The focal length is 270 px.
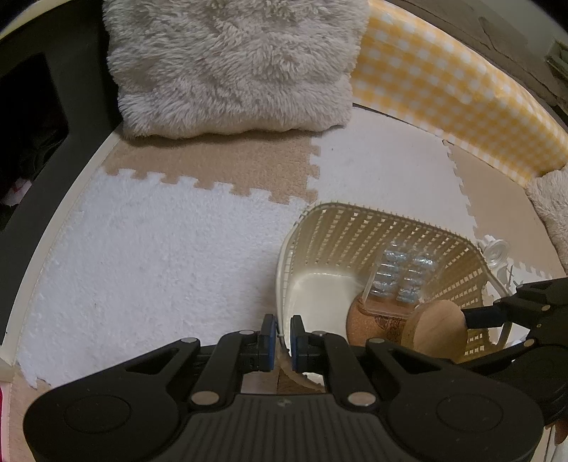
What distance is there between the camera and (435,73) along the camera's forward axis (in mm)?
331

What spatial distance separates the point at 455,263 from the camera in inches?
9.02

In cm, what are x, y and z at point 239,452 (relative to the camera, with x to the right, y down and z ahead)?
(-0.8, 3.7, 4.0)

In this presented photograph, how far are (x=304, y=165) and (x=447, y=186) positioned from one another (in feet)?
0.871

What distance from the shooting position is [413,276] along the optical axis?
0.240 meters

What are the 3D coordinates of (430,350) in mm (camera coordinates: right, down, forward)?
(121, 74, 182)

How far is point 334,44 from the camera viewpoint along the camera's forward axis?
0.835ft

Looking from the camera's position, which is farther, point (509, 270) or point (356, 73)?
point (356, 73)

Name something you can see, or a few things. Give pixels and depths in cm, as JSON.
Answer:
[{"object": "round wooden disc", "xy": [436, 331], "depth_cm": 18.5}, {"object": "cream slotted basket", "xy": [355, 227], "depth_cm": 22.0}, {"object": "fluffy cream cushion", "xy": [230, 64], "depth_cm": 24.2}, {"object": "yellow checked bolster", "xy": [461, 100], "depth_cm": 35.9}, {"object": "round cork coaster", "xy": [369, 325], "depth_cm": 24.7}]

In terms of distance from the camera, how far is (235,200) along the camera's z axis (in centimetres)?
30.3

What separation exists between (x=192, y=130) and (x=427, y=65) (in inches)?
16.38

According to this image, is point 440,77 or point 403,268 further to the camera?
point 440,77

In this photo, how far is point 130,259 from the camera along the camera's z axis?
24.9 centimetres

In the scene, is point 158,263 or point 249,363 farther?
point 158,263

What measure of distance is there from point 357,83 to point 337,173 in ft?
0.766

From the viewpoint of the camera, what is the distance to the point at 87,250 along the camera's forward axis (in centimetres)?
24.3

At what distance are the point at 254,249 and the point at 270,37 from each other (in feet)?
0.827

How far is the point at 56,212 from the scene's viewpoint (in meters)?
0.255
